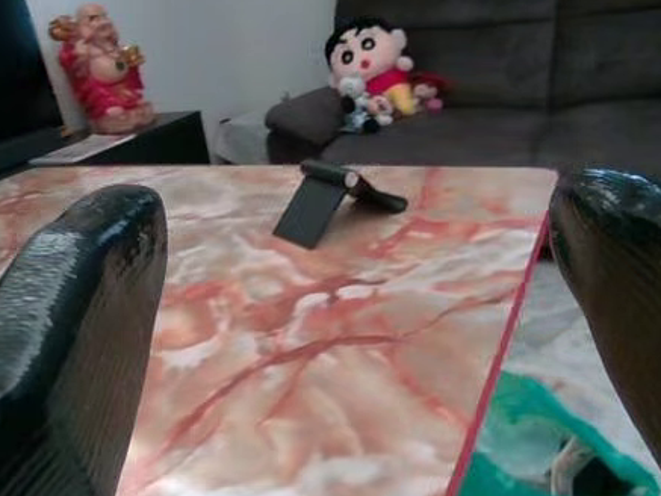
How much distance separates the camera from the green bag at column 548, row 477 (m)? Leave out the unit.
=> 0.852
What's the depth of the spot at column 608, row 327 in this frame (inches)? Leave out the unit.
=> 3.4
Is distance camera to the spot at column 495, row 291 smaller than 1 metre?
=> Yes.
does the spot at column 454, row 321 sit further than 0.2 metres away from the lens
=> Yes.
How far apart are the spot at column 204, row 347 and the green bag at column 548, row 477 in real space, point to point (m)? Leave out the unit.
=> 0.618
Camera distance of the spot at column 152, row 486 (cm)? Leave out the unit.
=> 31.8
